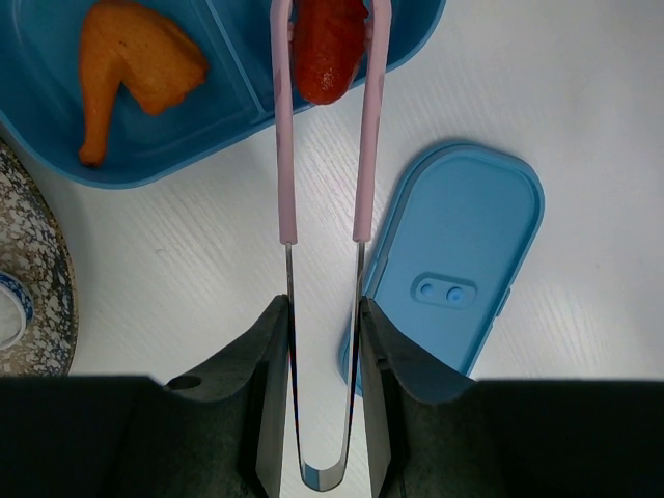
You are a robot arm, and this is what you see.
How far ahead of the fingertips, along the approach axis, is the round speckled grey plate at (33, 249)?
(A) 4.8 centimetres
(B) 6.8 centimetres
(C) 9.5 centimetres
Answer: A
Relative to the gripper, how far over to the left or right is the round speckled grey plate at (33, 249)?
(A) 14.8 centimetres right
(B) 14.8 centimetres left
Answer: B
